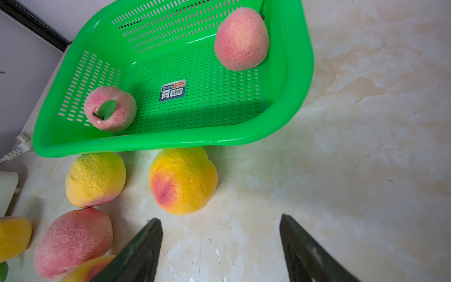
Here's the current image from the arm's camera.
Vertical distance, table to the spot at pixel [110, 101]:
0.054 meters.
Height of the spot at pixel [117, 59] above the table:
0.036 meters.
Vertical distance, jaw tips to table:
0.105 meters.
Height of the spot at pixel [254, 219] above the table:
0.000 meters.
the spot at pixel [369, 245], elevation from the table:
0.000 meters.
